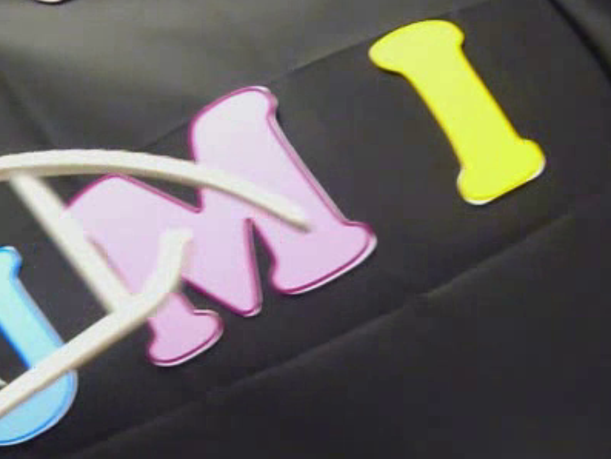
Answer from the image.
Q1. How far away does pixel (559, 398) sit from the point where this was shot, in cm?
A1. 65.5 cm from the camera.

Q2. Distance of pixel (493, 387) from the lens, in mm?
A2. Maybe 637 mm.

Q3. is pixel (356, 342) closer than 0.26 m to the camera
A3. No.

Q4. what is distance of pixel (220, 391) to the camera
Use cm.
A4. I'd say 59.4 cm.

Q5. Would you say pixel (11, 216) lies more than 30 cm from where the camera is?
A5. Yes.

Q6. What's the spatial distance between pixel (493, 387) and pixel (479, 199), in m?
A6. About 0.285 m.

